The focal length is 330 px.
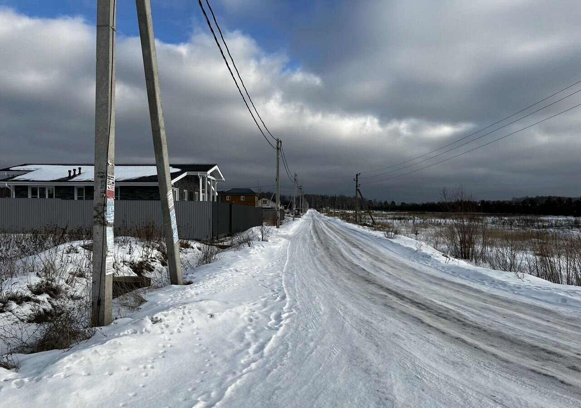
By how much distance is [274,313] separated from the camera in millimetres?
5484

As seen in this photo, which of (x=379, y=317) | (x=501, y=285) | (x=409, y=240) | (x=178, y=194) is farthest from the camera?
(x=178, y=194)

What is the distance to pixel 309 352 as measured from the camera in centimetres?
403

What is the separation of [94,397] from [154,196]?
2095 centimetres

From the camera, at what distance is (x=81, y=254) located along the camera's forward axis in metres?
8.24

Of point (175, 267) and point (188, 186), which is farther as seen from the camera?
point (188, 186)

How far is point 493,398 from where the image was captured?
304cm

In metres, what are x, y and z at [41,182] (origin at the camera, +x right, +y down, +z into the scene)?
(-17.44, -1.48, 23.02)

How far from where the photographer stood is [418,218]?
56.6 meters

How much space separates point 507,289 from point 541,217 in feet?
195

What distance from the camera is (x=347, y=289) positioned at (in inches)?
294

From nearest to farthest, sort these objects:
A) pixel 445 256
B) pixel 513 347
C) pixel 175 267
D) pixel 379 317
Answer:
pixel 513 347, pixel 379 317, pixel 175 267, pixel 445 256

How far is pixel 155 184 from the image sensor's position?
839 inches

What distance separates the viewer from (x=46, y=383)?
2877 millimetres

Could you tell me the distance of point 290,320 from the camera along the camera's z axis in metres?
5.16

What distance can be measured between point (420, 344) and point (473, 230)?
36.2ft

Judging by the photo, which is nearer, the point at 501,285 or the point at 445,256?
the point at 501,285

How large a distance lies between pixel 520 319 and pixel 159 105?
7.27 meters

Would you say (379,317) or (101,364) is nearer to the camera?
(101,364)

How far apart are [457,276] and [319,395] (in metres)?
7.87

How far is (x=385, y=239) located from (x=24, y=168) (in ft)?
96.6

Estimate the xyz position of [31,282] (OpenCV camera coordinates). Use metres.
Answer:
(-4.65, 1.40, 5.89)

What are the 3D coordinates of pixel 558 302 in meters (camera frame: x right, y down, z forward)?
(5.38, 1.97, 6.59)
